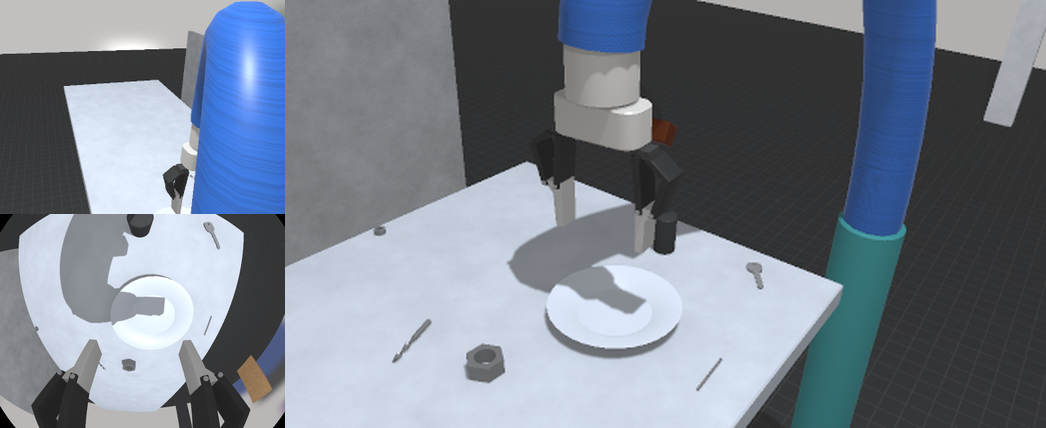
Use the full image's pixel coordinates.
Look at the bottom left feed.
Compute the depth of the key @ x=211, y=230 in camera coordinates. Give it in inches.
Around 3.9 inches
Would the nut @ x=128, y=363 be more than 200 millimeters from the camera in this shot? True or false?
True
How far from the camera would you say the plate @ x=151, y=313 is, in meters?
Around 0.179 meters
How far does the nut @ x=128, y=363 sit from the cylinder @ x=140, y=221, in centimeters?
Around 26.4 centimeters
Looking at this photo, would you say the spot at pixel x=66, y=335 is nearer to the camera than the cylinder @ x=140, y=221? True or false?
False
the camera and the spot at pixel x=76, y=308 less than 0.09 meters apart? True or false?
False
